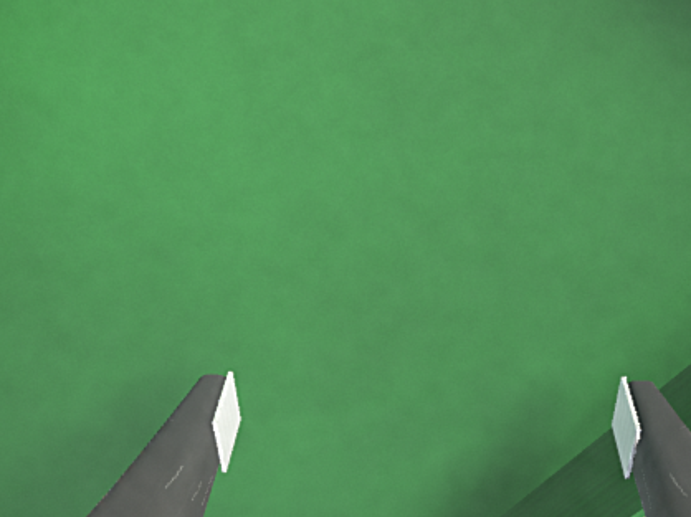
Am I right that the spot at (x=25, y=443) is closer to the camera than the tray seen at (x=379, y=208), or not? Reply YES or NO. NO
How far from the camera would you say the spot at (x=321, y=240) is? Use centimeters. 17.0 cm
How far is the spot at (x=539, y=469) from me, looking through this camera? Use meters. 0.206 m
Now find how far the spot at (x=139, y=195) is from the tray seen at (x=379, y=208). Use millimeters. 50 mm
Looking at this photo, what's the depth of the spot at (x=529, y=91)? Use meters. 0.146 m
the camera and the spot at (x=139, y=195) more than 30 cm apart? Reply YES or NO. NO
